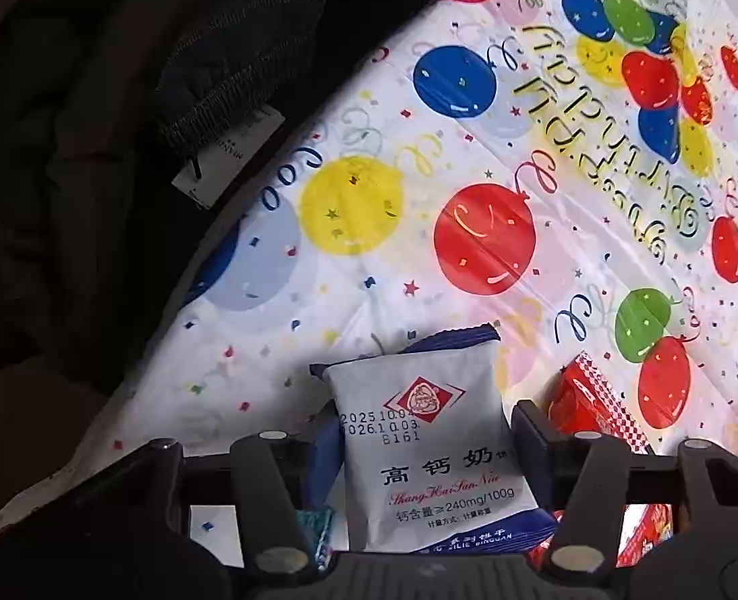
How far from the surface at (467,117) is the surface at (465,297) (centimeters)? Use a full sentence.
The distance from the surface at (465,297) to the surface at (467,117) is 8.2 centimetres.

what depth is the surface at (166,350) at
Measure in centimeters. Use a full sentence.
In camera coordinates, the surface at (166,350) has a depth of 16.4 centimetres.

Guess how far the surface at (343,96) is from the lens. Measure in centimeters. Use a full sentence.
Looking through the camera, the surface at (343,96) is about 19.8 centimetres away.

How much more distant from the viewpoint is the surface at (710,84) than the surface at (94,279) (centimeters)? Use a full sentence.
The distance from the camera to the surface at (710,84) exceeds that to the surface at (94,279) by 4.7 centimetres.

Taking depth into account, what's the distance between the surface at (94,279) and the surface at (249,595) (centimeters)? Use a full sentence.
The real-world distance between the surface at (94,279) and the surface at (249,595) is approximately 23.5 centimetres.

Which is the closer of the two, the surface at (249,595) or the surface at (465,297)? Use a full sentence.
The surface at (249,595) and the surface at (465,297) differ in depth, and the closer of them is the surface at (249,595).

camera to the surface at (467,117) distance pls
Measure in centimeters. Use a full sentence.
The z-distance from the camera to the surface at (467,117) is 21.3 centimetres.

